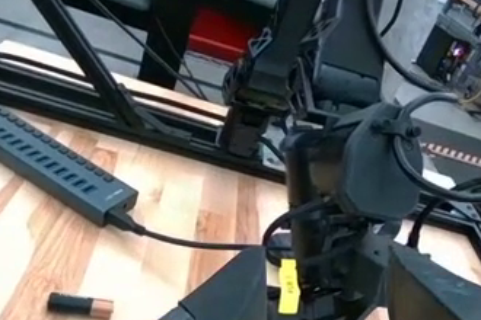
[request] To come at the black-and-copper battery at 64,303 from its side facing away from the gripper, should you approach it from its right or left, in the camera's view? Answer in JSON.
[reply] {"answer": "left"}
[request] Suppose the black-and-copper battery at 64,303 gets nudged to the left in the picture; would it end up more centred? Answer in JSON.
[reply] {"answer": "no"}
